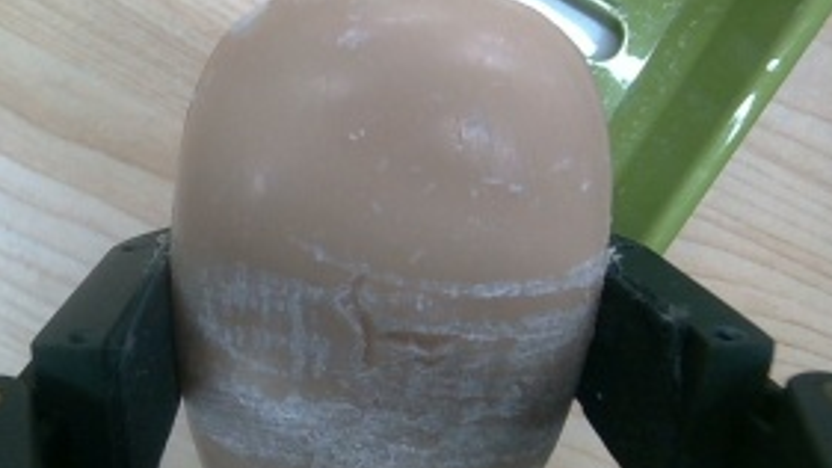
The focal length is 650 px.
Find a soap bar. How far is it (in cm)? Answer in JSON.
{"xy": [392, 220], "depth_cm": 6.9}
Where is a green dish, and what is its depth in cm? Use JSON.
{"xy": [697, 7], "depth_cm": 15.4}
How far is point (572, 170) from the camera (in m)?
0.074
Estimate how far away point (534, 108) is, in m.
0.070
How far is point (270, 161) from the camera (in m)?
0.070
